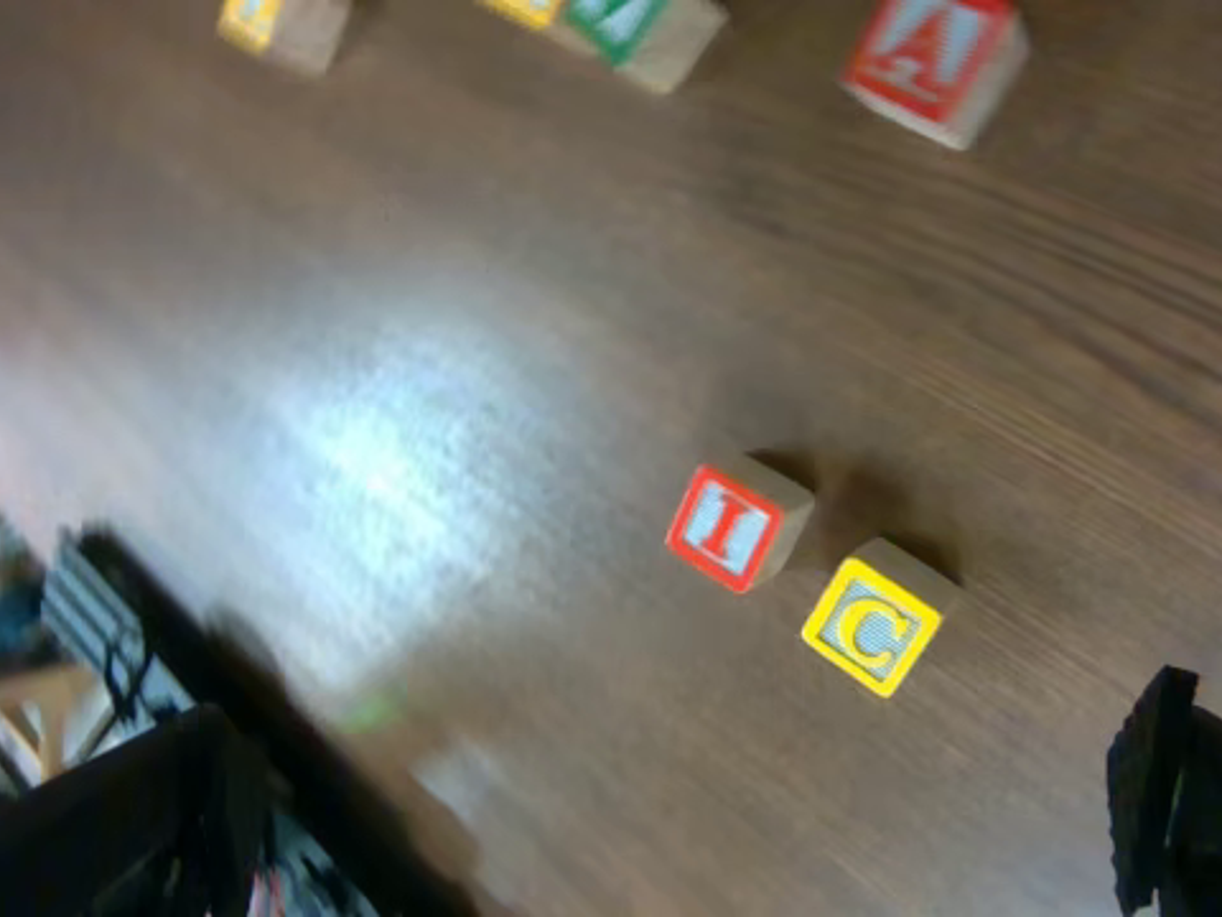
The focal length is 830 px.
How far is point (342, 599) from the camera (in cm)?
38.2
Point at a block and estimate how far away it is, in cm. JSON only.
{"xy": [943, 52], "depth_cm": 20.2}
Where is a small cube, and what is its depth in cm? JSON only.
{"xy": [887, 599], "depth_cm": 22.4}
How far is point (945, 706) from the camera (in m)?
0.249
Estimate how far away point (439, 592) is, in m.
0.350
